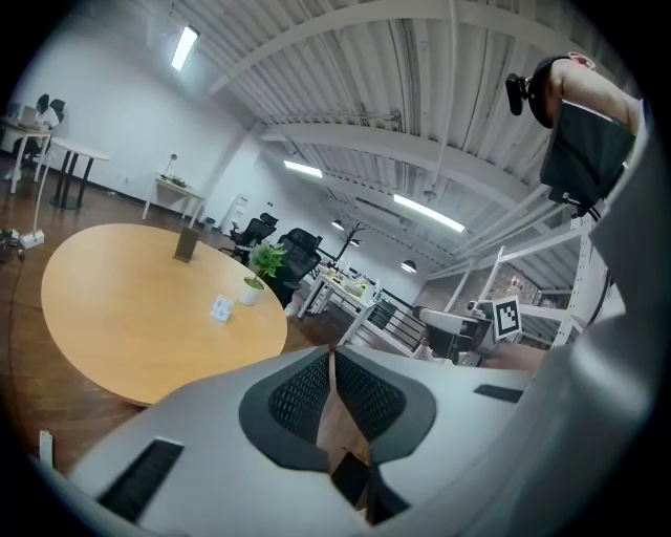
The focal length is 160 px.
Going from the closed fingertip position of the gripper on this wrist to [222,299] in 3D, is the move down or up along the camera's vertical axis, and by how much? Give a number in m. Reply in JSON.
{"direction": "down", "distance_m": 0.070}

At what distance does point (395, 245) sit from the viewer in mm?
5136

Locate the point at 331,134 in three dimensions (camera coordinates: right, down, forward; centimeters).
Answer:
(1.3, -214.2, 221.1)

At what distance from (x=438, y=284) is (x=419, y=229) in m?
1.952

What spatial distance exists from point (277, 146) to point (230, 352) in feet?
16.885

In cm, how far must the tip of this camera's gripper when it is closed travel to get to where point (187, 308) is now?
58.3

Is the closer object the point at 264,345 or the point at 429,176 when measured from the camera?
the point at 264,345

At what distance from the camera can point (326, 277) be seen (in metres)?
2.254

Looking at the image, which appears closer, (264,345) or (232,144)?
(264,345)

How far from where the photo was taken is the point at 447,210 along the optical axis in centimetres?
275.5

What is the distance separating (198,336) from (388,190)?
4118 mm

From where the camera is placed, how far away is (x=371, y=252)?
17.463 feet

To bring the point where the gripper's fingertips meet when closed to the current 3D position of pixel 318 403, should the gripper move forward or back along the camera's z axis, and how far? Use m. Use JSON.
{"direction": "back", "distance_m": 0.030}

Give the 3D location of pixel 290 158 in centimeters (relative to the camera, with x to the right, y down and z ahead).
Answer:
(-124.1, -322.8, 430.2)

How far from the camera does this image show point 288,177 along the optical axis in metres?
4.879

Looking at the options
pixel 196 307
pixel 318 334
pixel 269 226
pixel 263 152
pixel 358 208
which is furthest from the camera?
pixel 358 208

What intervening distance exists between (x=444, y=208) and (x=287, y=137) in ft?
11.624

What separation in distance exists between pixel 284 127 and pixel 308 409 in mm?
4214

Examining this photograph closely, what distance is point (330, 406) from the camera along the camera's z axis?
1.227 metres

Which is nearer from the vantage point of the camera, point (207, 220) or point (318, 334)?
point (318, 334)

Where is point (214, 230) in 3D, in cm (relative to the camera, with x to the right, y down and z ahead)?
(-303.5, -85.4, 352.9)

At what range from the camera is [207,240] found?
275.0 cm

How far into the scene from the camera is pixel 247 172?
3526mm

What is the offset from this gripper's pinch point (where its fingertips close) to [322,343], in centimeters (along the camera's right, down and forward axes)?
(-12.9, 106.7, 194.1)

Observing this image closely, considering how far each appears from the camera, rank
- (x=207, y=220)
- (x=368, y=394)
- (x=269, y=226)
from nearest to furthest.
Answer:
(x=368, y=394)
(x=269, y=226)
(x=207, y=220)

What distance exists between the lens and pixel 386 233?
496.1cm

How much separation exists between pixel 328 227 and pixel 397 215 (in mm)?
2302
